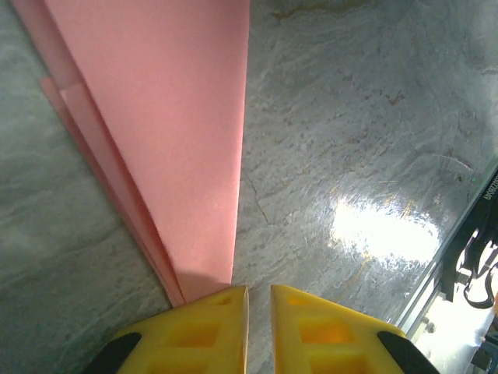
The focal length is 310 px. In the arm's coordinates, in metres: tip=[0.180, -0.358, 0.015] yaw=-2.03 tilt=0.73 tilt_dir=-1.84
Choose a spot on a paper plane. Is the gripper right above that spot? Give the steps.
Paper plane: at (179, 132)
Spot straight below the gripper: (248, 296)
Offset right in the image ≈ -0.021 m
Offset up in the image ≈ 0.053 m
Image right, in the arm's axes = (cos(yaw), sin(yaw)) = (cos(-2.03), sin(-2.03)) = (-0.443, -0.896)
Image up, in the arm's axes = (-sin(yaw), cos(yaw)) = (0.896, -0.443)
Move = offset right × image right + offset up × image up = -0.021 × (-0.443, -0.896) + 0.053 × (0.896, -0.443) = (0.057, -0.005) m
Goal = tip + move = (0.180, -0.358) + (0.057, -0.005) = (0.237, -0.363) m
Distance to move = √(0.057² + (-0.005)²) = 0.057 m
Lined up (within 0.02 m)? 0.057 ≥ 0.02, so no
